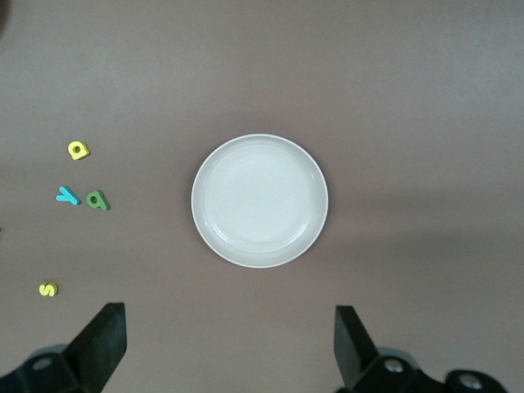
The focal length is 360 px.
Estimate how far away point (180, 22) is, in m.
0.500
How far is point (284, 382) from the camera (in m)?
0.589
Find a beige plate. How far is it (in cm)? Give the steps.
Position in the image: (260, 199)
Edges: (190, 201), (328, 201)
Size in pixels = 328 − 190 = 138 px
Real size ≈ 20.0 cm
Distance = focal length × real size ÷ size in pixels = 360 × 20.0 ÷ 138 = 52.2 cm
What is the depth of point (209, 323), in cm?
57.6
